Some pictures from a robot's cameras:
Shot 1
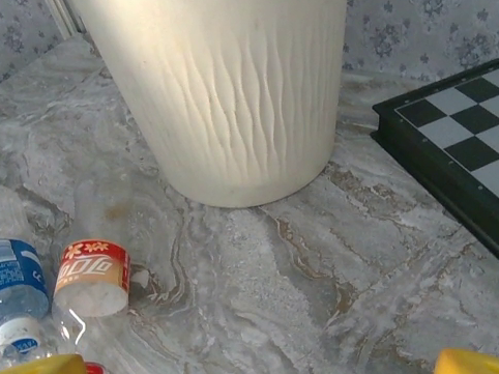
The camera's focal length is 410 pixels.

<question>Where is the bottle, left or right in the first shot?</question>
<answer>left</answer>
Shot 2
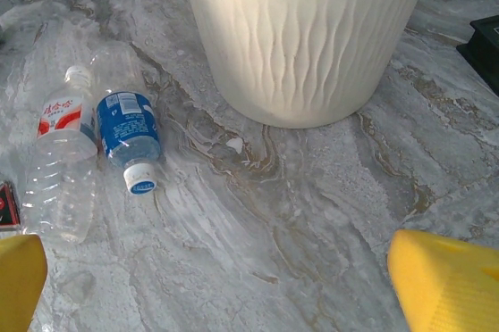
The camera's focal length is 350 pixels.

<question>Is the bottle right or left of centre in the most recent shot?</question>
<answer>left</answer>
